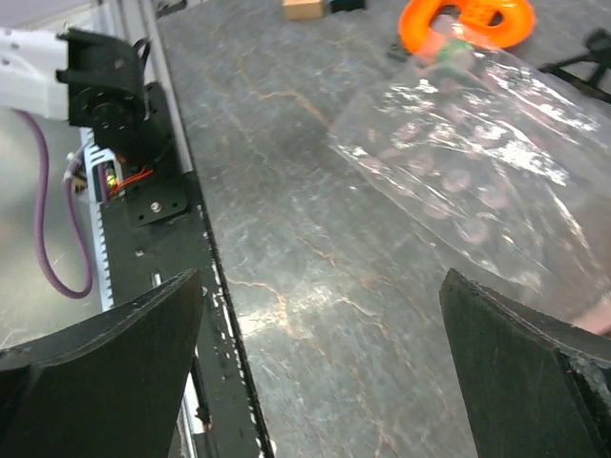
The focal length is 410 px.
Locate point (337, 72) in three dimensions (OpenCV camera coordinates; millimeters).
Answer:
(40, -196, 513)

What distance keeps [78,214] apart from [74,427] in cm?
47.9

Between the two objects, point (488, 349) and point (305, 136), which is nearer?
point (488, 349)

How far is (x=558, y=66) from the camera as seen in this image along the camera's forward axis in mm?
418

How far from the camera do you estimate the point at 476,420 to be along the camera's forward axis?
112 mm

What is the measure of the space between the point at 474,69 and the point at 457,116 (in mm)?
58

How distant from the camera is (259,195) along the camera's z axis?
0.47m

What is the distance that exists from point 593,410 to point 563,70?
483 millimetres

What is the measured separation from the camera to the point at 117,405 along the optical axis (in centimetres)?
9.0

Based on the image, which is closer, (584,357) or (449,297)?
(584,357)

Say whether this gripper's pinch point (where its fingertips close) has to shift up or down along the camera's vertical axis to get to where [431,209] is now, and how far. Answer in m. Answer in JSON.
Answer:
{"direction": "up", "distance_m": 0.038}

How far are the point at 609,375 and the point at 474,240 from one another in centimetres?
36.7

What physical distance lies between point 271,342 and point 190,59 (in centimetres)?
39.4

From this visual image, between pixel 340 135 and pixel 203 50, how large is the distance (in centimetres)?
24.6

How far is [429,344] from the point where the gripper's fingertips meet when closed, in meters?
0.27

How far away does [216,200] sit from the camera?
0.47 metres

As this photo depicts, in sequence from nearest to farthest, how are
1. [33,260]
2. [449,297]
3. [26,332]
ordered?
1. [449,297]
2. [26,332]
3. [33,260]

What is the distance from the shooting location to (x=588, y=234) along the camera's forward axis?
387mm

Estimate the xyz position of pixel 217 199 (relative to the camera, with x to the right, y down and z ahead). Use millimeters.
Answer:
(-99, -33, 472)

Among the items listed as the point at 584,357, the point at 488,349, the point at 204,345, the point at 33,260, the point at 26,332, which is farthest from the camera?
the point at 33,260

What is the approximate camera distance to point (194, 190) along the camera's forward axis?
0.48 m

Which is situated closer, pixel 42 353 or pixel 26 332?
pixel 42 353

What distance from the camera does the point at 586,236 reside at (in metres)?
0.39

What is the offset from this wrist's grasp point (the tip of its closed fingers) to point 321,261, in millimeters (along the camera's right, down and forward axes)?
(11, 16, 274)

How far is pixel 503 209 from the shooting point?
1.349ft

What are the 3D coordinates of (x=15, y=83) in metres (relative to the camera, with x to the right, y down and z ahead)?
(-0.243, -0.123, 0.357)

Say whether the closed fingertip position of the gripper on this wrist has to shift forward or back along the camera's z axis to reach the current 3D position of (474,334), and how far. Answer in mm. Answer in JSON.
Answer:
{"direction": "back", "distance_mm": 36}
